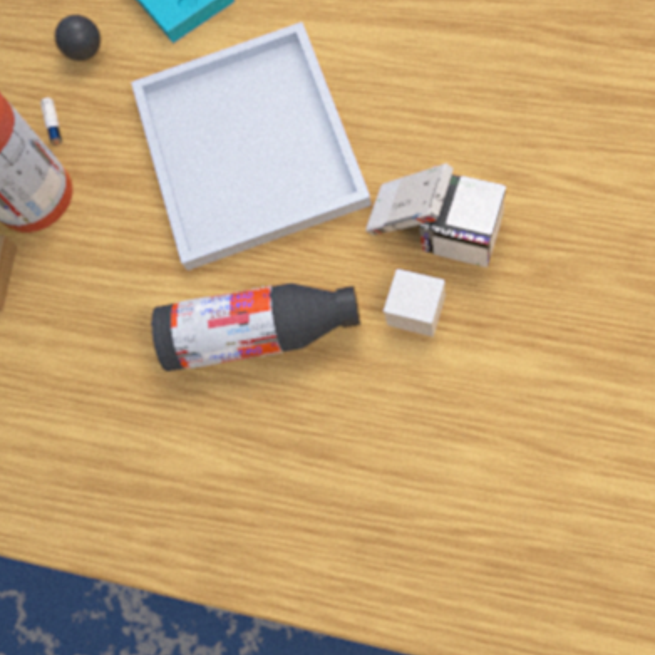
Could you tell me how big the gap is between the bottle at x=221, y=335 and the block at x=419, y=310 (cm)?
1.9
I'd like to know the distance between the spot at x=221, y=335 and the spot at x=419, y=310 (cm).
14.2
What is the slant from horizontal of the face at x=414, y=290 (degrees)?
0
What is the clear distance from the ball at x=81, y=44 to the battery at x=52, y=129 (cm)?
4.0
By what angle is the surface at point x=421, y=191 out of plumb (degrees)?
44
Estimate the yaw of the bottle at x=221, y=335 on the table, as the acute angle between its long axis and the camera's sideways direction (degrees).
7
